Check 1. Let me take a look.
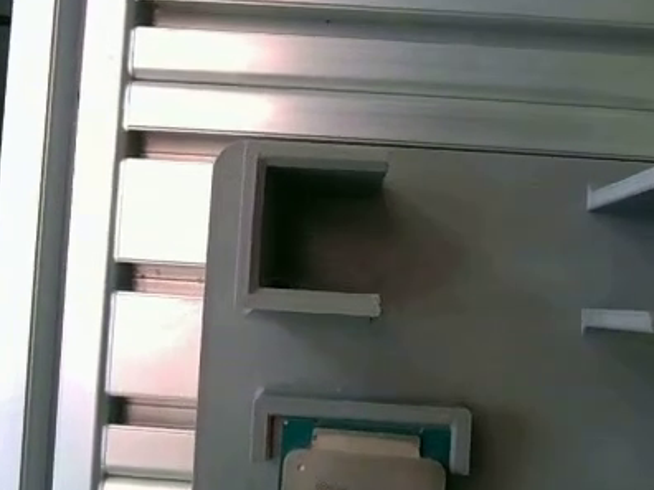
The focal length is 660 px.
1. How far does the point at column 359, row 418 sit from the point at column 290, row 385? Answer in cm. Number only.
2.3
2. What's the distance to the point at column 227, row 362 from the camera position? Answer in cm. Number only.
18.5
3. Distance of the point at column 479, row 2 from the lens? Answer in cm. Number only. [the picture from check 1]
19.8
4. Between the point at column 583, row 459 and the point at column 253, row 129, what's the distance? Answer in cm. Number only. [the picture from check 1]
13.5
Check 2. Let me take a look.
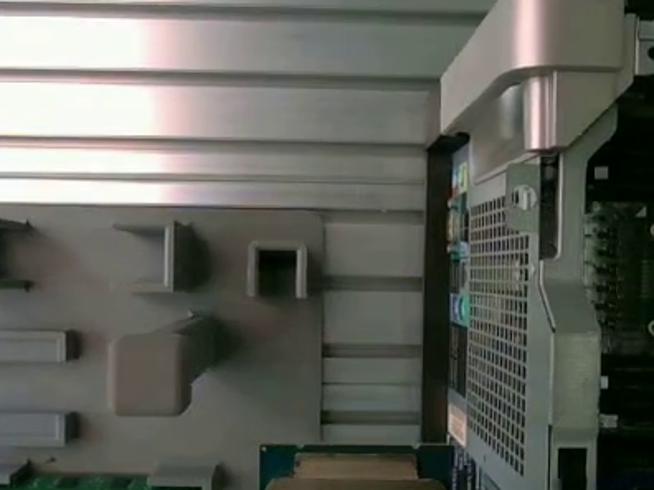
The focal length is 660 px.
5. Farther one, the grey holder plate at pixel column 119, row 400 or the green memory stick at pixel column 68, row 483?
green memory stick
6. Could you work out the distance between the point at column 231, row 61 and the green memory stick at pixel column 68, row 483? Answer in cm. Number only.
26.0
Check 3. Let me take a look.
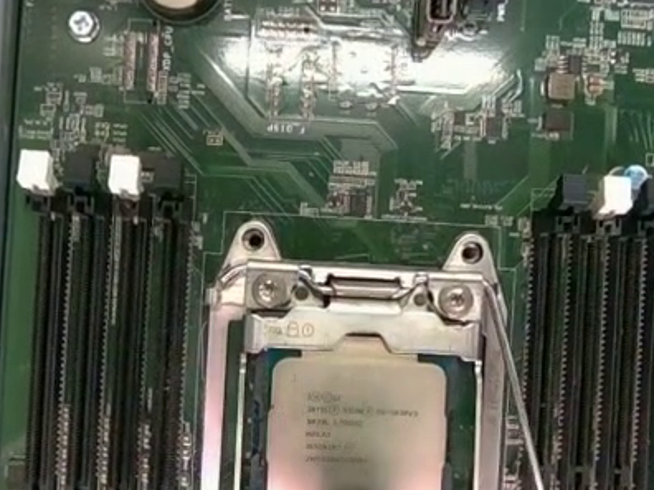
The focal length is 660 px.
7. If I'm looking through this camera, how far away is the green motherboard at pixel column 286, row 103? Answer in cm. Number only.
17.1
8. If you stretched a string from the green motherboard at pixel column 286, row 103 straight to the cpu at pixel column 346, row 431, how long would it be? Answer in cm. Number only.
8.5
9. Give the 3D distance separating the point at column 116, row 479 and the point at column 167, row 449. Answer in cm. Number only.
1.5
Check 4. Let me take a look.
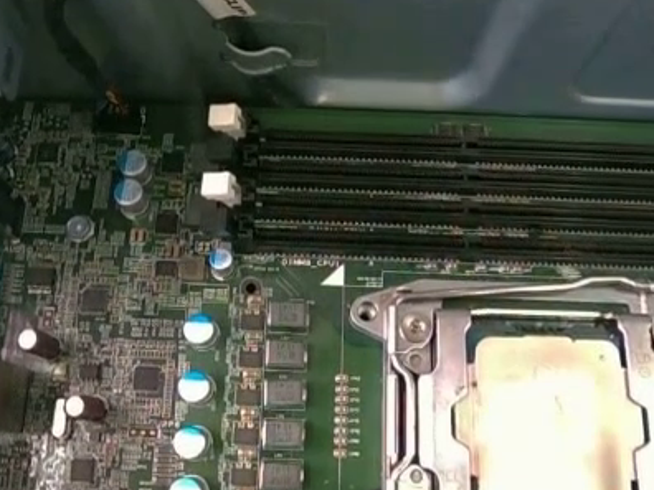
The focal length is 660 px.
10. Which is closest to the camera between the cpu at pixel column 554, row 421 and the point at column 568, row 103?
cpu at pixel column 554, row 421
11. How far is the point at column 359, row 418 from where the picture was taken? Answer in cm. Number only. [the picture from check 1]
17.2
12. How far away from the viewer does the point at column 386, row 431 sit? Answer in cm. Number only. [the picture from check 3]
15.9
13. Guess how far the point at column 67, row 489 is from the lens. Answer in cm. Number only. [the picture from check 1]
18.9
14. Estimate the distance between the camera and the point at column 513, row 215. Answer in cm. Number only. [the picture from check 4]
19.1
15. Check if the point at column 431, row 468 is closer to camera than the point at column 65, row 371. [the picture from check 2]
Yes
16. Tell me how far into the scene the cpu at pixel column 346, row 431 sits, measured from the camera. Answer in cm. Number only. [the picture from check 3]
15.9
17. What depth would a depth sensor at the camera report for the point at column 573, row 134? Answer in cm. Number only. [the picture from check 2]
22.5
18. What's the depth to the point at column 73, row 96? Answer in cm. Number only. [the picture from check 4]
19.8
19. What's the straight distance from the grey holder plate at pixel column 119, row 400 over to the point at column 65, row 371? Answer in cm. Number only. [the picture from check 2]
15.6
